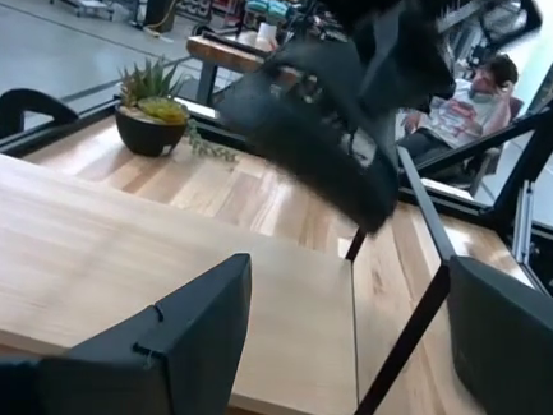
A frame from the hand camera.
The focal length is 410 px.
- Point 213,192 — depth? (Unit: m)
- 0.600 metres
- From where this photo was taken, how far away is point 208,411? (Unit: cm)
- 7.8 centimetres
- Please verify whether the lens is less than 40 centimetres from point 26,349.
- yes
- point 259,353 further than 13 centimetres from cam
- yes
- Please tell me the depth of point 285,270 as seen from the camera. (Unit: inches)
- 15.9 inches
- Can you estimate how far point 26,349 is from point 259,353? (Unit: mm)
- 150 millimetres
